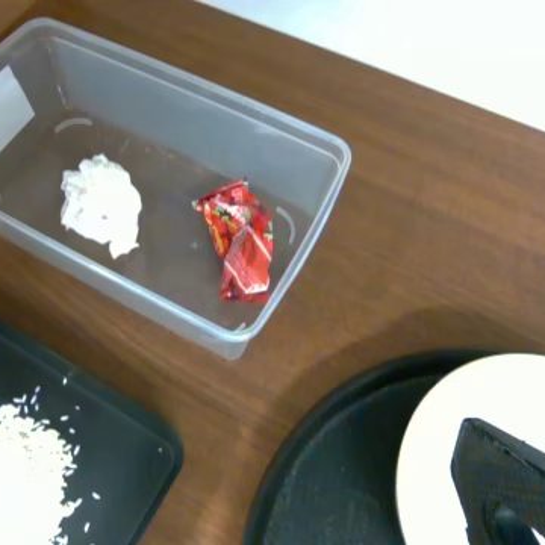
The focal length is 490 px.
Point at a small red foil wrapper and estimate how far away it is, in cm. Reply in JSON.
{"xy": [229, 206], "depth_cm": 43.3}
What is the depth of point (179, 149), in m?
0.488
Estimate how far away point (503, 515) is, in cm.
8.1
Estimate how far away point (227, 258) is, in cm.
41.4
